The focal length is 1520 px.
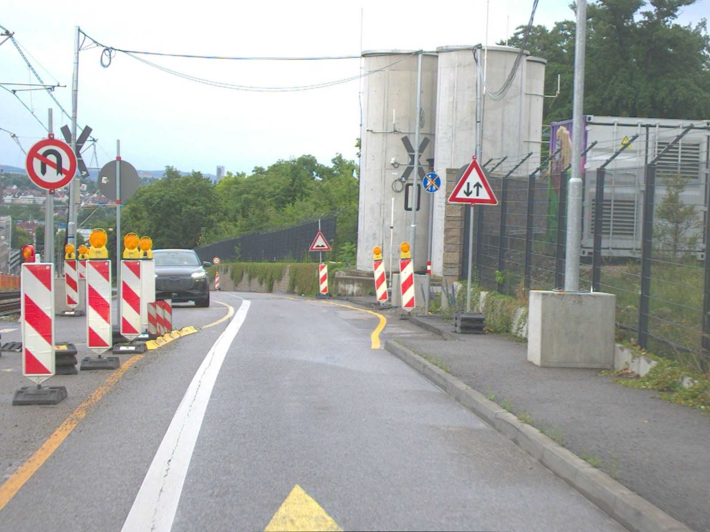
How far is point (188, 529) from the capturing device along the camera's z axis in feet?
26.5

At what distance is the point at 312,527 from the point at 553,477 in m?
2.38

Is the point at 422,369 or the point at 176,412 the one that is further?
the point at 422,369

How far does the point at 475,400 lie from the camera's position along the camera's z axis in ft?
45.9

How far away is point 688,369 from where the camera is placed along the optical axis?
15.8m

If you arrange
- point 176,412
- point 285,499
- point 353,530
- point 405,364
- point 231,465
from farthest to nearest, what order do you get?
point 405,364 > point 176,412 > point 231,465 > point 285,499 > point 353,530

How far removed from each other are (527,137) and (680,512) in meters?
45.7

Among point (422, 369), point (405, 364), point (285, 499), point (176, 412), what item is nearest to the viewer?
point (285, 499)

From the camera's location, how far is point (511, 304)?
25670 mm

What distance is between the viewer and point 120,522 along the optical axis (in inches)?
327

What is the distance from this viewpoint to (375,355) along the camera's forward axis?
21508 millimetres

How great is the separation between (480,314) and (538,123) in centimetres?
2958

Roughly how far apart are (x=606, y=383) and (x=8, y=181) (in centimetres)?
849

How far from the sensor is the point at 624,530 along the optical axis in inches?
317

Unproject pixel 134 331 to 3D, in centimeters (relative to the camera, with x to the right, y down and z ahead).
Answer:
(-303, 89, 2088)

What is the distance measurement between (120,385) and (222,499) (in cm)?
754

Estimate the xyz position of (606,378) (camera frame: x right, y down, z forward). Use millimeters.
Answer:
(2798, 1245, 16917)

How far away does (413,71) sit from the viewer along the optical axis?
55.5 meters

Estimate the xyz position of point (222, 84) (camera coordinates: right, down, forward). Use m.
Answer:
(-3.26, -4.44, 37.49)

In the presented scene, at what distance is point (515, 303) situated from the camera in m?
25.5

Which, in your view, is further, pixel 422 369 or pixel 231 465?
pixel 422 369

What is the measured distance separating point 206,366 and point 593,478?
10.5 meters

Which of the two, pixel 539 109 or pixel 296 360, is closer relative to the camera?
pixel 296 360
